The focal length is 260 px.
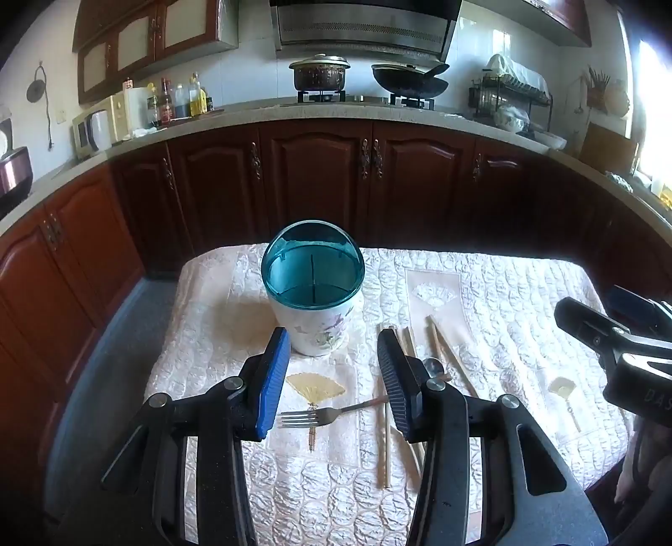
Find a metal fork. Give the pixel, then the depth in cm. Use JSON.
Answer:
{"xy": [313, 416], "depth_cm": 26.8}

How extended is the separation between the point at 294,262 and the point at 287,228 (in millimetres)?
46

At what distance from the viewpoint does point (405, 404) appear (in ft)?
0.243

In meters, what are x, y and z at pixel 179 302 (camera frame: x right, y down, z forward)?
(-0.270, 0.048, 0.400)

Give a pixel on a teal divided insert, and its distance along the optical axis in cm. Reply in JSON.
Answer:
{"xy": [313, 289], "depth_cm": 33.7}

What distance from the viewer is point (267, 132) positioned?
78.9cm

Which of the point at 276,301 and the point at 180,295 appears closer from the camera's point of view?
the point at 276,301

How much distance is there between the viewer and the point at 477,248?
1070mm

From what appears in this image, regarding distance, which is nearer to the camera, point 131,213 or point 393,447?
point 393,447

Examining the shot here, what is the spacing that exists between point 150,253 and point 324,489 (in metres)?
1.359

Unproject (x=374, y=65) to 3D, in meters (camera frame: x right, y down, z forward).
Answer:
(0.179, -0.894, 0.828)

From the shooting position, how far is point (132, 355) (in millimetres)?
863

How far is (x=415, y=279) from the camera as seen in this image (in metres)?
0.417

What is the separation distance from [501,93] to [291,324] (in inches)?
57.33

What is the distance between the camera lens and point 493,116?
35.39 inches

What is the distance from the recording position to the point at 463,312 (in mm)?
387

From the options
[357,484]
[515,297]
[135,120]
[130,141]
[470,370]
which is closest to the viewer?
[357,484]

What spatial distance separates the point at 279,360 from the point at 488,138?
105.6 centimetres

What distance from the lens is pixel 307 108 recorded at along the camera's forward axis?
0.728 meters
